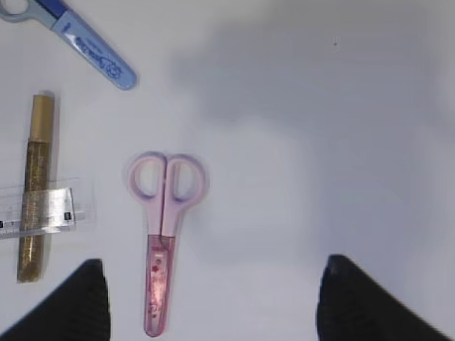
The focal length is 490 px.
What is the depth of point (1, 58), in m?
0.35
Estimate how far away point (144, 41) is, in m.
0.33
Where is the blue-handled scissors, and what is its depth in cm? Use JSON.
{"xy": [47, 8], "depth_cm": 34.0}
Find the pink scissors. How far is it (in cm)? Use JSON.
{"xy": [164, 206], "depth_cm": 32.9}
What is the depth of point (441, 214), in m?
0.31
